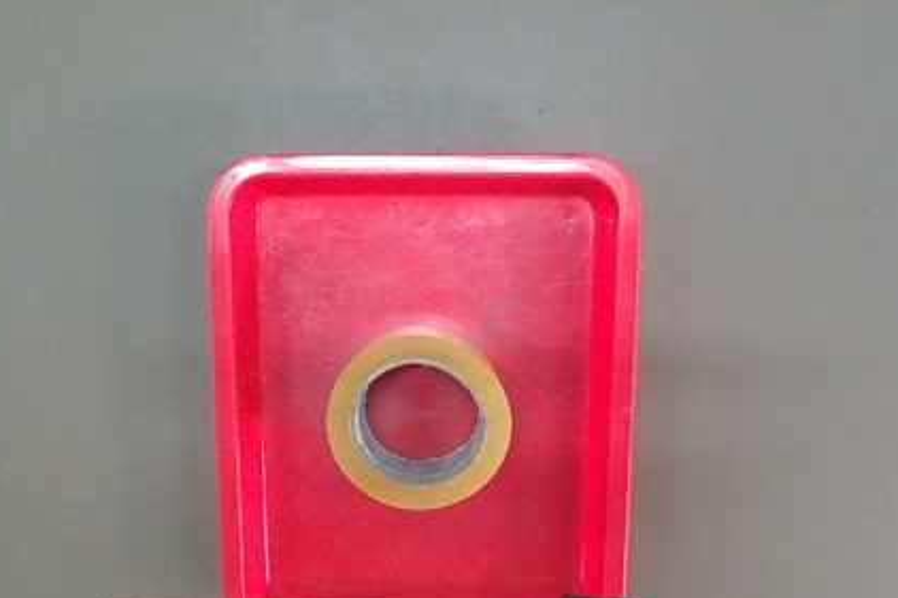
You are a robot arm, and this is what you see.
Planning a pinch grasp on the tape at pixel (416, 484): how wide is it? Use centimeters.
11.1 centimeters
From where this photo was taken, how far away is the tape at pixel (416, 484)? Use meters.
0.513 meters
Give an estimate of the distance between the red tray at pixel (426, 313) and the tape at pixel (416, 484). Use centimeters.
11.1 centimeters
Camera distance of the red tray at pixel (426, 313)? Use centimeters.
54.1 centimeters
